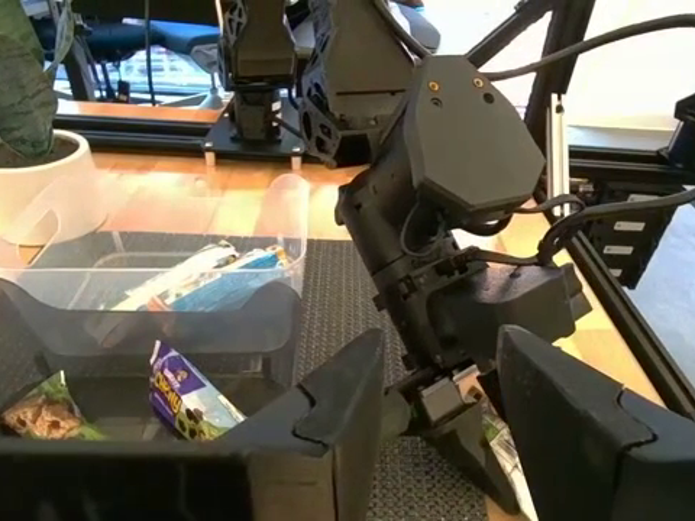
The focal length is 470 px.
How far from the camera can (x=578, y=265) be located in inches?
18.77

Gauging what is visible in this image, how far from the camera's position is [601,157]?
66.4 cm

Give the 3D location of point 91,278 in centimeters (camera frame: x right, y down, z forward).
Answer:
(-15.6, 1.1, 29.9)

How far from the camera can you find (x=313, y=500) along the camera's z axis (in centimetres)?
5.3

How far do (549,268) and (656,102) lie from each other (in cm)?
369.9

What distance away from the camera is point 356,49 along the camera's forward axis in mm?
266

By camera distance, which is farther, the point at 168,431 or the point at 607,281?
the point at 607,281

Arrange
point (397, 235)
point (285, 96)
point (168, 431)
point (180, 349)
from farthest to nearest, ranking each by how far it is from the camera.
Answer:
point (285, 96) → point (180, 349) → point (168, 431) → point (397, 235)

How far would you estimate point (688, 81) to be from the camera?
9.857 feet

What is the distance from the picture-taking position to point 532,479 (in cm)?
8.2

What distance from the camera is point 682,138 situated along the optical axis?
2.043ft

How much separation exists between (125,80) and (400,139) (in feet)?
8.709

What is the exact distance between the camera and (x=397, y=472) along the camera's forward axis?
0.281 metres

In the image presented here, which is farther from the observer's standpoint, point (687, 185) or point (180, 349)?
point (687, 185)

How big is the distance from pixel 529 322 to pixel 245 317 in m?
0.181

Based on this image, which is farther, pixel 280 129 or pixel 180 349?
pixel 280 129

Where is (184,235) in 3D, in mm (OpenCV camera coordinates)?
(-161, -25, 480)

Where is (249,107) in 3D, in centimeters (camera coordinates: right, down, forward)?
(-12.0, -19.0, 59.5)

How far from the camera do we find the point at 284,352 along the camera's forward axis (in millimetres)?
342

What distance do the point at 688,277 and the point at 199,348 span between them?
91.76 inches

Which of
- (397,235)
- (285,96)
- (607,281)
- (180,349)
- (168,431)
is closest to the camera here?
(397,235)

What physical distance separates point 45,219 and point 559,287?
437 mm

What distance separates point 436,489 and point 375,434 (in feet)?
0.701
